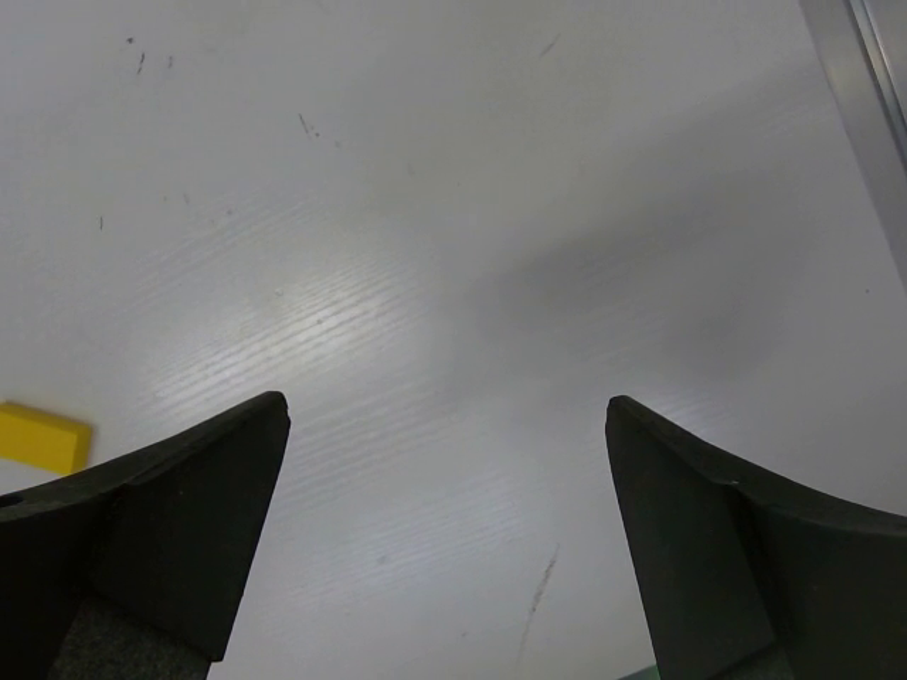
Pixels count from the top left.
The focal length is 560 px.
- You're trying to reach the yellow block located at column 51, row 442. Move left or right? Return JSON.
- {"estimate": "left"}
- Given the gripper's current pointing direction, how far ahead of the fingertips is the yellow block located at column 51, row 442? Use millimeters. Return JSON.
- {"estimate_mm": 58}
